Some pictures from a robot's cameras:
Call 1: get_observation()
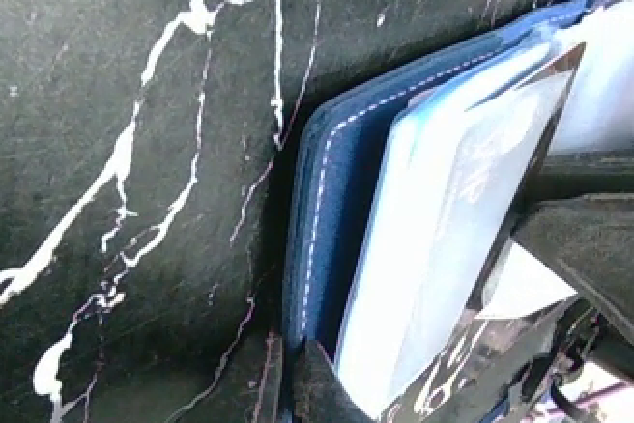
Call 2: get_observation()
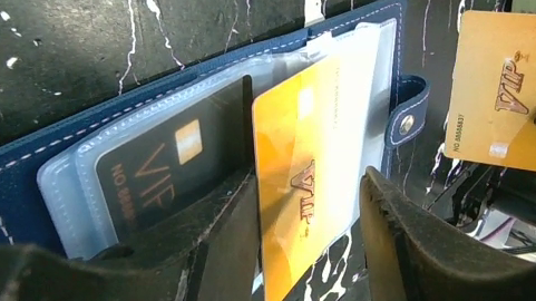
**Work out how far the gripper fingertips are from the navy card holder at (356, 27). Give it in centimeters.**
~5.9 cm

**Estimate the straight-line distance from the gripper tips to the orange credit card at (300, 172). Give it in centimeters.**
~0.4 cm

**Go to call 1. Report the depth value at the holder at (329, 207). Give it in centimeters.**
~12.5 cm

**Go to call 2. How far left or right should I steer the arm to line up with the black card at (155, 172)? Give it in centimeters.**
3.9 cm to the left

